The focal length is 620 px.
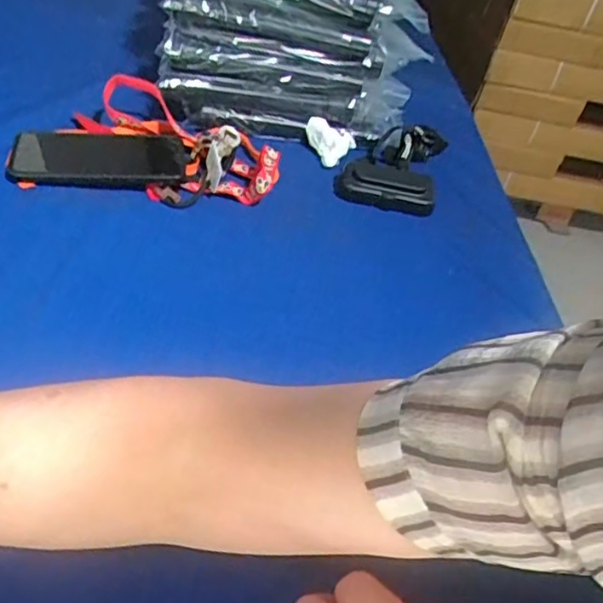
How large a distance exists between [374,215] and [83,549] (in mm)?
487

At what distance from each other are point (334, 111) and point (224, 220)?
10.13 inches

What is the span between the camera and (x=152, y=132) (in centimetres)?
69.7

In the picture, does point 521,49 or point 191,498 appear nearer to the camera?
point 191,498

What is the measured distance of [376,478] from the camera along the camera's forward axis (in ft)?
0.909

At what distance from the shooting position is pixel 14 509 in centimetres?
32.0

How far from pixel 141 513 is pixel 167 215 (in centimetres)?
36.8

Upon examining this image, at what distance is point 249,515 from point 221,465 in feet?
0.092

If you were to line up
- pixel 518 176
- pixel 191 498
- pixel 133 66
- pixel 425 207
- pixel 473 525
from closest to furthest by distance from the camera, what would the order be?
pixel 473 525 < pixel 191 498 < pixel 425 207 < pixel 133 66 < pixel 518 176

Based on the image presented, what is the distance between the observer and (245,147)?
0.730 meters

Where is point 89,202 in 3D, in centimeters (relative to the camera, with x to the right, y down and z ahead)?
(-21.1, -9.9, 61.5)

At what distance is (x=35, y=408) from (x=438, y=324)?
48.8cm

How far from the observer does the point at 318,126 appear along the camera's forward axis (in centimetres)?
77.5

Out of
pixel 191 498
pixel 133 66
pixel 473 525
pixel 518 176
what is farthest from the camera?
pixel 518 176

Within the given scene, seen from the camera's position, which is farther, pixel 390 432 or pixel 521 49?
pixel 521 49

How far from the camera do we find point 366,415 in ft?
0.961

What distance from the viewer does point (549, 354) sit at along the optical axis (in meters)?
0.254

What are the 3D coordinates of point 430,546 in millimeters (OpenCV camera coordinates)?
(58, 110, 279)

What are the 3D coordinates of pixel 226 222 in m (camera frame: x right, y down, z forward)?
(-0.078, -0.083, 0.650)

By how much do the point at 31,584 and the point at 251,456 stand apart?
0.446 ft

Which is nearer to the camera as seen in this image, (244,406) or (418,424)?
(418,424)

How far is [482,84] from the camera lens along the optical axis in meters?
2.147

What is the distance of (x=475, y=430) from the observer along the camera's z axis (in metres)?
0.254
